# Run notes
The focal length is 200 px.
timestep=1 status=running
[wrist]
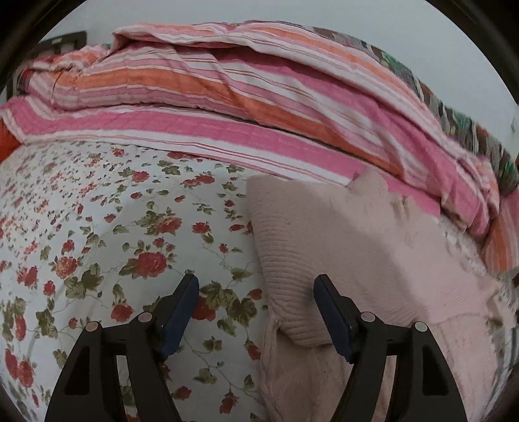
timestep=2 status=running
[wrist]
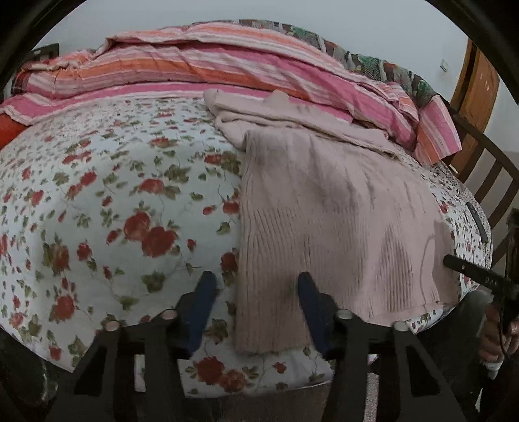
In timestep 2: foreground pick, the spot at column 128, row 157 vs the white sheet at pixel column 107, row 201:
white sheet at pixel column 107, row 201
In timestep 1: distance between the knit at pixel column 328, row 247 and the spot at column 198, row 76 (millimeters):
290
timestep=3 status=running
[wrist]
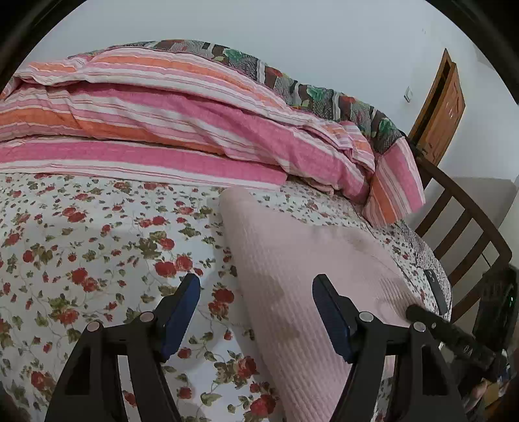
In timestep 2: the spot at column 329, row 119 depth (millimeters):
407
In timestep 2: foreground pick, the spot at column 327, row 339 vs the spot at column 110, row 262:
spot at column 327, row 339
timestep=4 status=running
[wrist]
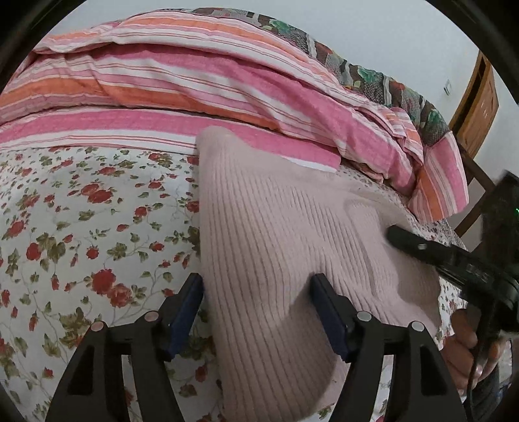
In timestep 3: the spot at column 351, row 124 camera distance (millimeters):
516
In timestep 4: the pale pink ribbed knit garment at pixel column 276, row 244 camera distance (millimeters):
124
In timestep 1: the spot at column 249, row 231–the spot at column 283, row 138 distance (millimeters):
187
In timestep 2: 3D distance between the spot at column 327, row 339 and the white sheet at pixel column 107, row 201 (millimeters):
166
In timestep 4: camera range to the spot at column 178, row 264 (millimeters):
136
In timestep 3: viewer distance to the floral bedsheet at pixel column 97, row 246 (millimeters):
163
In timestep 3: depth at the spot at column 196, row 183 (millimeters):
332
